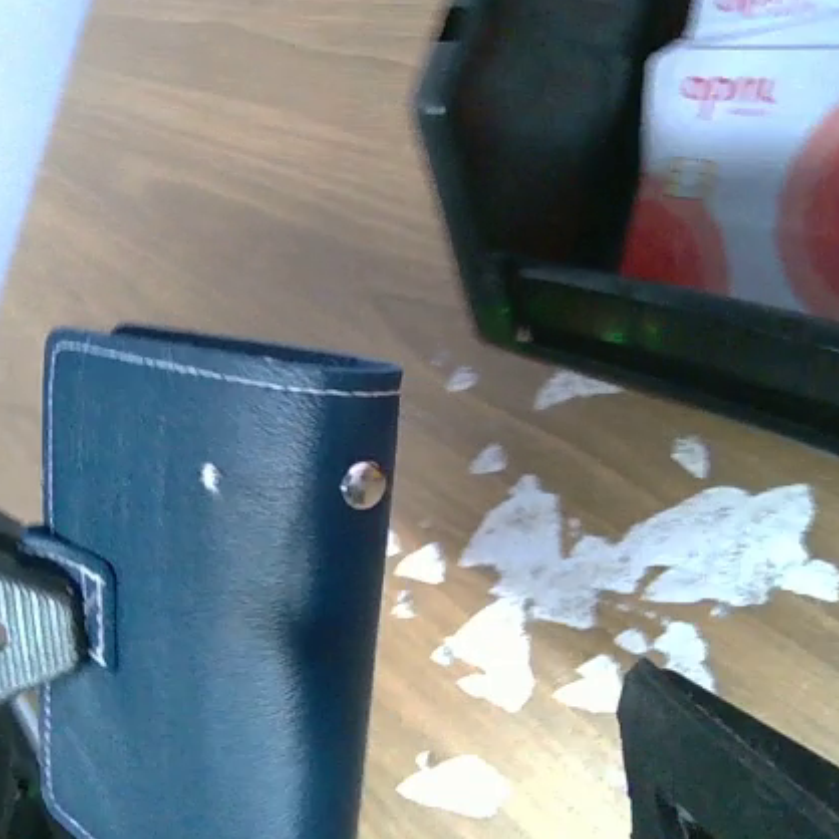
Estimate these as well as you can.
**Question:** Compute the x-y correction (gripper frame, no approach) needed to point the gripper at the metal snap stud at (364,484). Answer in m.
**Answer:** Right by 0.01 metres, up by 0.02 metres.

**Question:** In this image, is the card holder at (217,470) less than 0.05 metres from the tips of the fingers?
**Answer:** Yes.

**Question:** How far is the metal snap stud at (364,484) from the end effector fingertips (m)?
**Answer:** 0.03 metres.

